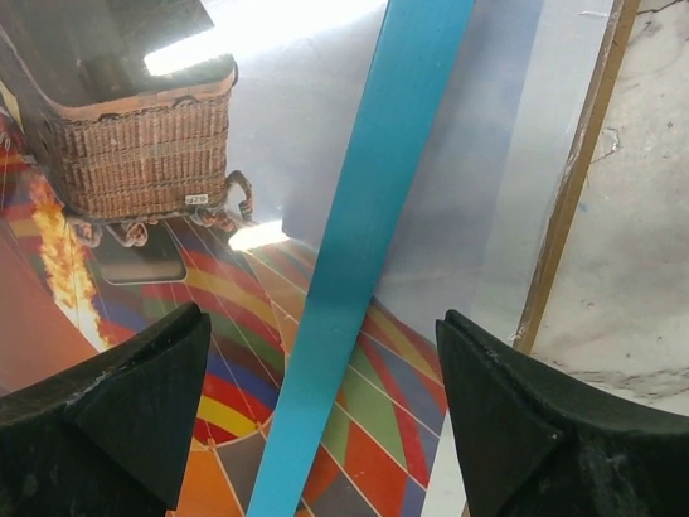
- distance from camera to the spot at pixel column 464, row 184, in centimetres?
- 15.8 centimetres, roughly.
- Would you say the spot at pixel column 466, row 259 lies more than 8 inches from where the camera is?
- No.
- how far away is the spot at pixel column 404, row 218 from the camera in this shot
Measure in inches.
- Close to 6.6 inches.
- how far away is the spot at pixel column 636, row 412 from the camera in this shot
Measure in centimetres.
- 7.1 centimetres from the camera.
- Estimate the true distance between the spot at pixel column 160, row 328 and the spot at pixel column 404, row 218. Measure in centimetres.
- Estimated: 8.5 centimetres.
